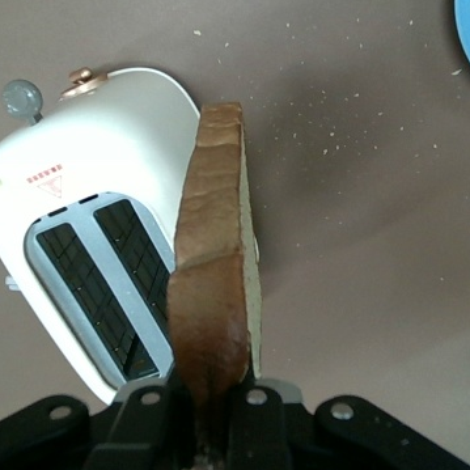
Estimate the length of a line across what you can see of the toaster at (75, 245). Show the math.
Actual size ~ 20.5 cm
Opposite edges: (64, 354), (94, 74)
Size in the image = sqrt((94 - 64)**2 + (354 - 74)**2) = 282 px
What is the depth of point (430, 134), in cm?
46.2
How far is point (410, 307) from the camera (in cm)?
52.3
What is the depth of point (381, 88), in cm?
44.8
